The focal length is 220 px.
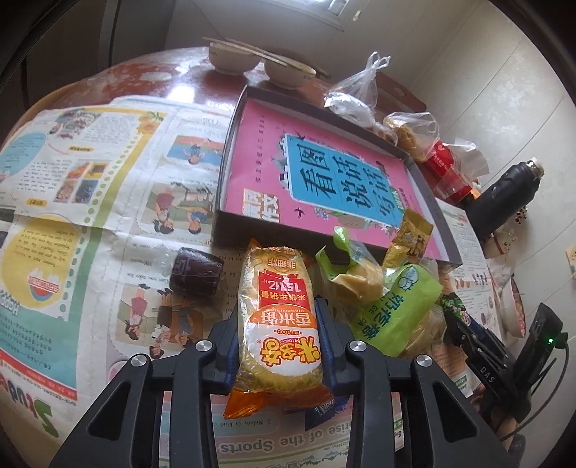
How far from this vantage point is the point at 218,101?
265 millimetres

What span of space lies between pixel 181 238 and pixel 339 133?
28.3cm

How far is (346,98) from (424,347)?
1.414ft

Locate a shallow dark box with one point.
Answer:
[230,143]

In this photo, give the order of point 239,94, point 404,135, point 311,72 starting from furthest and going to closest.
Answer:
point 404,135 → point 311,72 → point 239,94

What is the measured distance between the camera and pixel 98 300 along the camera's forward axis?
0.101 metres

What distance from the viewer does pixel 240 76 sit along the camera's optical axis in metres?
0.350

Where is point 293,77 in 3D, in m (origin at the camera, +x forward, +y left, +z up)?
(0.346, -0.020, 0.335)

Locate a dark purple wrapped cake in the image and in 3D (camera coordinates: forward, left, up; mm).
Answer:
[196,271], at (117, 49, -14)

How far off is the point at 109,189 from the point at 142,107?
0.501 feet

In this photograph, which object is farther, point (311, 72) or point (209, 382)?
point (311, 72)

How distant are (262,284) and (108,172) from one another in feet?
0.554

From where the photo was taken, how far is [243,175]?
186mm

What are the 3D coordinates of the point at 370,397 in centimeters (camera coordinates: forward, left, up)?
(5.1, -2.6, -4.5)

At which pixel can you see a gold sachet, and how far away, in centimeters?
(410, 237), 14.8 centimeters

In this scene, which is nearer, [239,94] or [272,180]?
[272,180]

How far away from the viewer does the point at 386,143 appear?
322mm

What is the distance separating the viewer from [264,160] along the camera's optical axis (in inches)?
8.23

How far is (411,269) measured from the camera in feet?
0.461

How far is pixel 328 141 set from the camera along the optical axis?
0.936 ft
